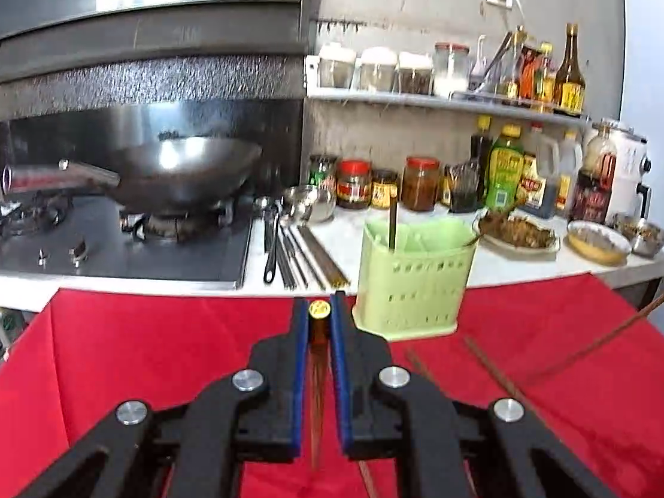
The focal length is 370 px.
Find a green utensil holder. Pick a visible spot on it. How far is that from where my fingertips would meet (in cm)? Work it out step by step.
Where the fingertips would meet: pixel (313, 315), depth ≈ 13.1 cm
Green utensil holder: pixel (410, 287), depth ≈ 43.1 cm
Forward = object depth - fingertip depth = 43.1 - 13.1 = 30.0 cm
Right of the fingertips ≈ 11.6 cm
Down from the fingertips ≈ 4.7 cm
Distance = √(forward² + right² + down²) = √(30.0² + 11.6² + 4.7²) = 32.5 cm
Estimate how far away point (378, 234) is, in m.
0.478
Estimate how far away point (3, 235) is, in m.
0.630
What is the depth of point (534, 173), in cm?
89.1
